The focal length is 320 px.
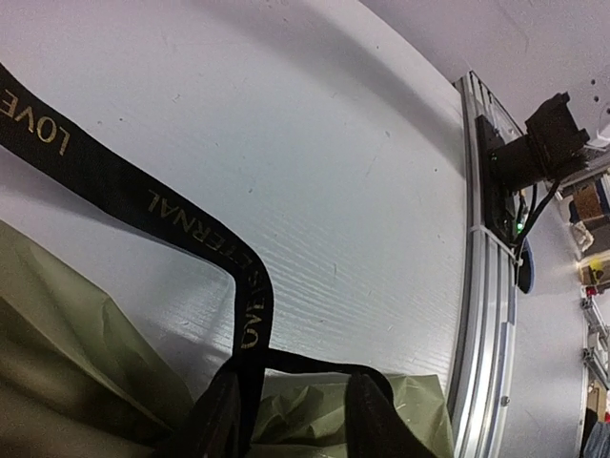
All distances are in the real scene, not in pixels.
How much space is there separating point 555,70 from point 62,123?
617 mm

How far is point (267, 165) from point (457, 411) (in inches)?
9.95

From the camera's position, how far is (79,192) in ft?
0.437

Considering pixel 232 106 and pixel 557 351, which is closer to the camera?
pixel 232 106

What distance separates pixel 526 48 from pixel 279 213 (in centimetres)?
48.0

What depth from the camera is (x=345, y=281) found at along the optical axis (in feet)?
0.690

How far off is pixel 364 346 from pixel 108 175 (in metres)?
0.182

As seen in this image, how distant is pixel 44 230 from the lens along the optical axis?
127 mm

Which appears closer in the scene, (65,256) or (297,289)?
(65,256)

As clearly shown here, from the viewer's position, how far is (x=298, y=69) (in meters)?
0.255

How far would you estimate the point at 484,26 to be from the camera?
36.5cm

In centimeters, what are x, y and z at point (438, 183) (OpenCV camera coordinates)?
(14.6, -4.0, 31.0)

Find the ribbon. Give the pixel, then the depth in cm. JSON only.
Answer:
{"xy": [143, 196], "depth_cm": 14.1}

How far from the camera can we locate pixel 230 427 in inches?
3.32

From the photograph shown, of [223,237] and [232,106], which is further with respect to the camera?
[232,106]

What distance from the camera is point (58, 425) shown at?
2.44 inches

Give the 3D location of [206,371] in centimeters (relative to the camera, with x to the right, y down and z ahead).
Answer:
(-4.6, 7.5, 14.9)

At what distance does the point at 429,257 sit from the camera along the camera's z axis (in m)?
0.264
